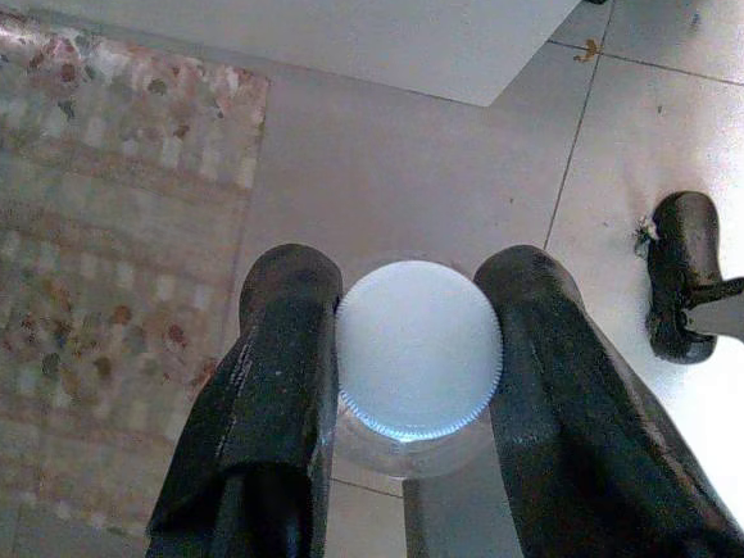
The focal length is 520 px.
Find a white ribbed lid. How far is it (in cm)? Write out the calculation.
Location: (417, 327)
Edges: (412, 260), (427, 438)
Size in pixels = √((427 - 412)² + (438 - 260)²) = 179 px
Actual size ≈ 2.9 cm
Distance = focal length × actual size / size in pixels = 520 × 2.9 / 179 = 8.4 cm
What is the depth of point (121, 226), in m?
0.667
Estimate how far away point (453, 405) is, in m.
0.081
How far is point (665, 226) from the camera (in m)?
0.609
